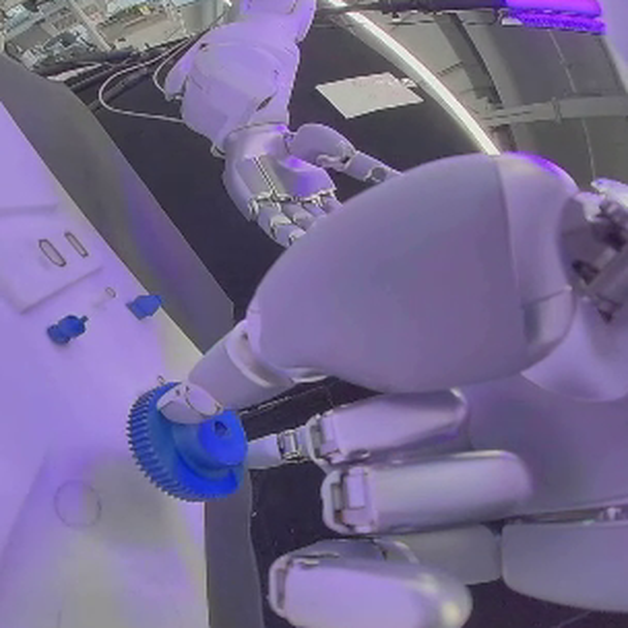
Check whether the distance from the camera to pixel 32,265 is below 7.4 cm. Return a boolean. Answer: false
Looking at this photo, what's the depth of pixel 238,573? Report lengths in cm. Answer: That's 14.3 cm.
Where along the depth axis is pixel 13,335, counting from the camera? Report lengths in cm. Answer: It's 11.5 cm away.
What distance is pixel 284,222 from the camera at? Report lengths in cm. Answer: 25.5 cm from the camera.
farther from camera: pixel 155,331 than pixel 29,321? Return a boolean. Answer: true
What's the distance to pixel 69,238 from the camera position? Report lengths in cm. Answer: Roughly 19.7 cm from the viewpoint.
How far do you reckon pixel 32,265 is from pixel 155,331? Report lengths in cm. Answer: ~13.8 cm
